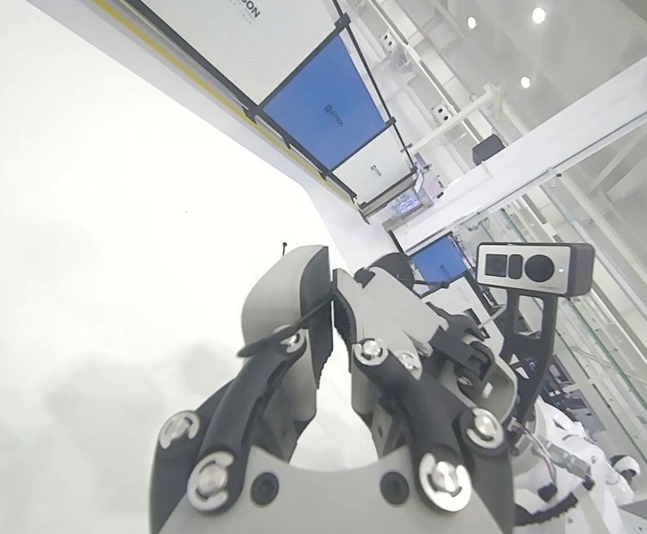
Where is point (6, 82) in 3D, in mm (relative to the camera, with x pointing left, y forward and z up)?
(247, 234, 144)

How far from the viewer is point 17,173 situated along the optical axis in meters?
0.208

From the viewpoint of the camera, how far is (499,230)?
189.06 inches

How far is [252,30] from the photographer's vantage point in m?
1.847

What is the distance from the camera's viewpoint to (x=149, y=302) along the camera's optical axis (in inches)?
9.62

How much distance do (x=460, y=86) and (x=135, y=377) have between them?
5850mm

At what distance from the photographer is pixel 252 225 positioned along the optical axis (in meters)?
0.453

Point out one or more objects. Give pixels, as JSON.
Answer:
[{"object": "thin black zip tie", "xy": [297, 326]}]

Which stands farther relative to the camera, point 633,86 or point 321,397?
point 633,86

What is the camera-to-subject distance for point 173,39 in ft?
5.719

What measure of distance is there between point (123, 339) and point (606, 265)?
17.238ft

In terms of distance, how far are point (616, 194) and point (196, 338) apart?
5.004 metres

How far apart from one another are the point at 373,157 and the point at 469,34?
2689 mm

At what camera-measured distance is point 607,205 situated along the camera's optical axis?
3.801 meters

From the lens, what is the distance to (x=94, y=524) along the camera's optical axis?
14.9 centimetres

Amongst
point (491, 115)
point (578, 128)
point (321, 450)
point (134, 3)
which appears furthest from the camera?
point (491, 115)

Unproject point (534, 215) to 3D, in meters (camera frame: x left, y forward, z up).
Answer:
(-3.084, 4.482, 0.756)

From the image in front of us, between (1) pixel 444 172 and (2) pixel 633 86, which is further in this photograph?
(1) pixel 444 172
